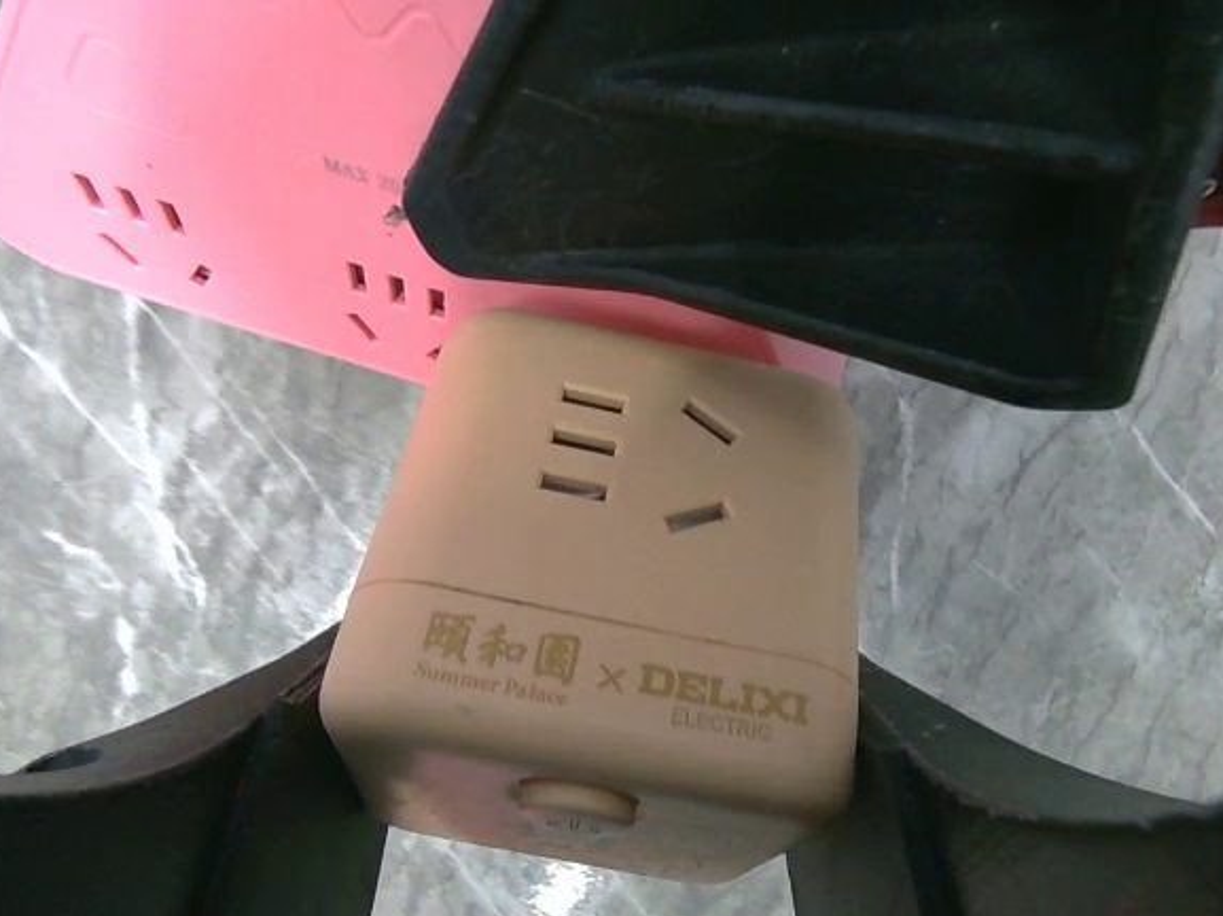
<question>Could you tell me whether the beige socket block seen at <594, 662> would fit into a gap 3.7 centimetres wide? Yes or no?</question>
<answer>No</answer>
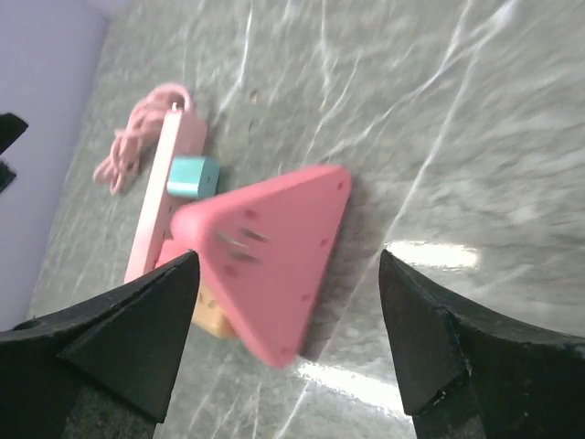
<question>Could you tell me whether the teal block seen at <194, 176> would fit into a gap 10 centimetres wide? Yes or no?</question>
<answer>Yes</answer>
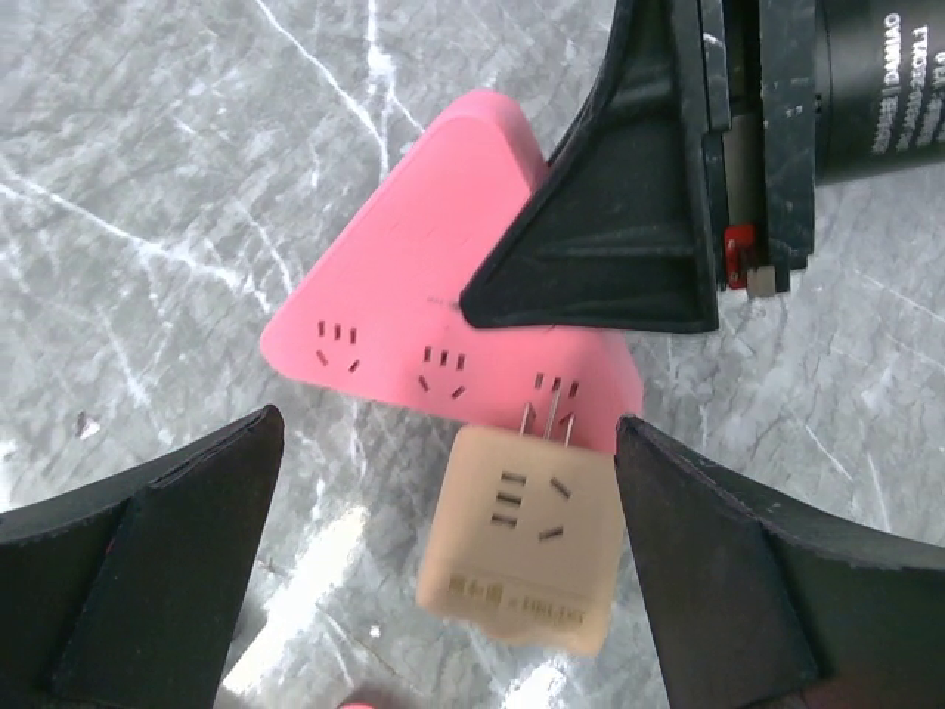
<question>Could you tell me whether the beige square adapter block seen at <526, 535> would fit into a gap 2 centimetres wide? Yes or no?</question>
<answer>No</answer>
